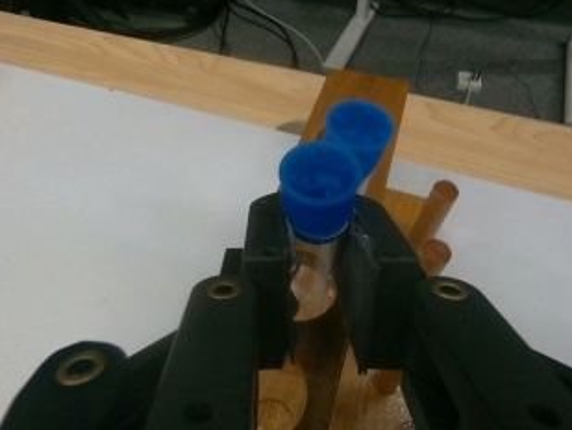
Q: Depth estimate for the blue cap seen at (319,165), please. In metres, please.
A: 0.074
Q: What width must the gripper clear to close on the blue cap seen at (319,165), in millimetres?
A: 13
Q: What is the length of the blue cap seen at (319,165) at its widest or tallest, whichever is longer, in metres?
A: 0.019
